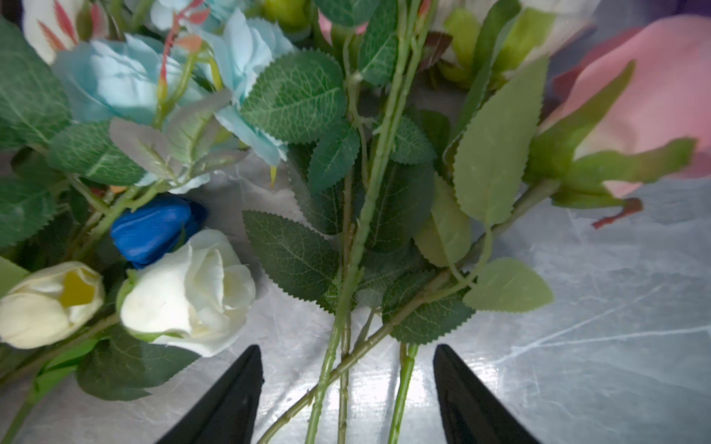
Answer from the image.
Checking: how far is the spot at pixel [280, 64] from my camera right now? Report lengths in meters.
~0.087 m
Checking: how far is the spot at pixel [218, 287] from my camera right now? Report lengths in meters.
~0.113 m
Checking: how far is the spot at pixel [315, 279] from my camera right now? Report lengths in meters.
~0.122 m
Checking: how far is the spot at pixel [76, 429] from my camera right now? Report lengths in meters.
~0.175 m
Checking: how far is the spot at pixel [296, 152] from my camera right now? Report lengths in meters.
~0.107 m
